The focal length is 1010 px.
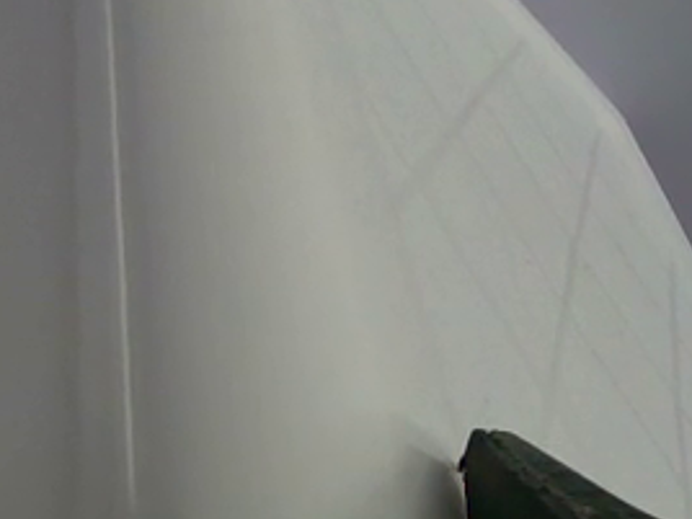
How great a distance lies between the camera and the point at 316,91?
18.6 centimetres

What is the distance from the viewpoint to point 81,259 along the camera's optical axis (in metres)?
0.16

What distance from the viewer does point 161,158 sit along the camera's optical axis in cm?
16.1

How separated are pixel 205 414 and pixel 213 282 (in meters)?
0.02

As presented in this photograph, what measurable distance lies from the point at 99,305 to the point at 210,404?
3.2 cm

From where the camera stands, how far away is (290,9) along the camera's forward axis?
200 millimetres

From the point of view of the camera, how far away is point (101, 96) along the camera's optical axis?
17.9 cm

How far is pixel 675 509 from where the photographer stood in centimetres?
25.6

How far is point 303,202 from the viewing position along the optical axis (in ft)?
0.53

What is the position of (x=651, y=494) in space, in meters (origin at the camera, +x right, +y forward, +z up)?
(0.072, 0.246, -0.056)

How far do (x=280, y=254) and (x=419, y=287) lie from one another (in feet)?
0.14

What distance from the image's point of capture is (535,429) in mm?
200

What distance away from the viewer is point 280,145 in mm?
167

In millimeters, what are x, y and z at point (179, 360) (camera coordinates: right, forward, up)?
(-23, 139, -14)

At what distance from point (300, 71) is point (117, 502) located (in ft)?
0.29

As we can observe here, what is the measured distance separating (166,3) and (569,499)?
11.6cm

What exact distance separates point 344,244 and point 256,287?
0.071ft

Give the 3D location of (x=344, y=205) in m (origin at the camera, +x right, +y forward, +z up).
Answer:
(-0.001, 0.170, 0.009)
